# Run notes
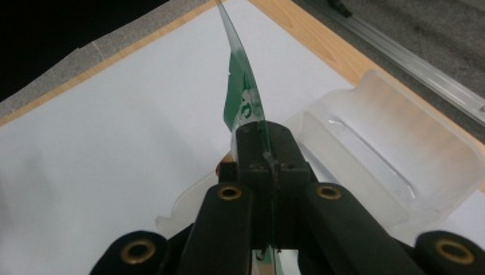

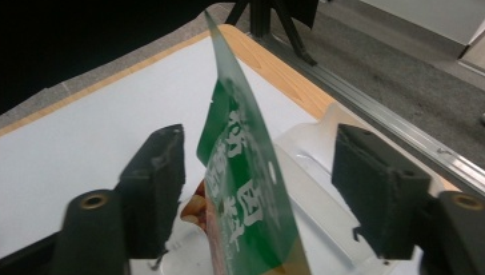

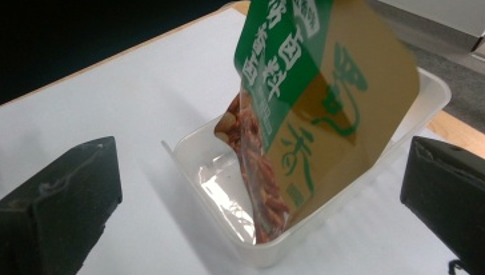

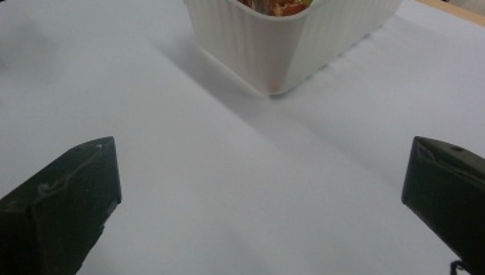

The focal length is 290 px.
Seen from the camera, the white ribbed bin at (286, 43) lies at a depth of twenty-one centimetres.
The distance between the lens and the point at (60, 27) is thirty-six centimetres.
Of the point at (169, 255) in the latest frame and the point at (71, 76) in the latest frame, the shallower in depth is the point at (169, 255) in the latest frame.
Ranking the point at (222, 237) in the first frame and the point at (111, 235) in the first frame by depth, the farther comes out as the point at (111, 235) in the first frame.
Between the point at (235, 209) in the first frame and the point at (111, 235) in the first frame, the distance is thirty centimetres.
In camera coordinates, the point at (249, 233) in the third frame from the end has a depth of fourteen centimetres.
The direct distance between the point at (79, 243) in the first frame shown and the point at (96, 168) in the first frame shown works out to nine centimetres.
